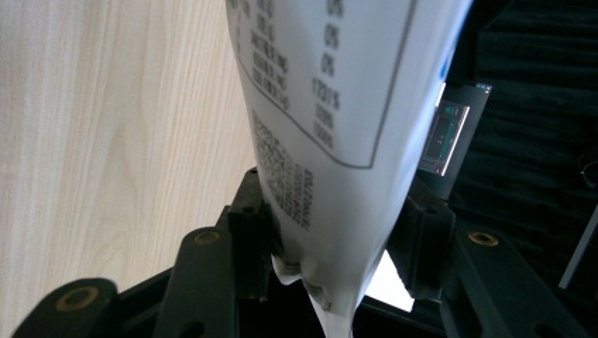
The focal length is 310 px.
1. Say whether the spot at 27,207 is located less than 9 centimetres from the camera that shot this. (Y/N)
N
2. Between the spot at 567,248 and the spot at 45,137, which is nearer the lens? Tell me briefly.
Closer: the spot at 45,137
3. Distance, the spot at 27,207 to the spot at 567,248? Tell me briefly.
Best guess: 201.4 centimetres.
4. how far is the spot at 480,149 from the spot at 243,161 in real life
Tell me briefly.
Looks like 151.9 centimetres.
5. How much is the distance from the spot at 45,137 to the spot at 178,85? Tell me briefly.
approx 9.7 centimetres
6. What's the camera's distance to the spot at 178,85? Answer in a sentence.
It's about 22.5 centimetres away.
7. depth check: the spot at 51,224 beyond the spot at 480,149? (Y/N)
N
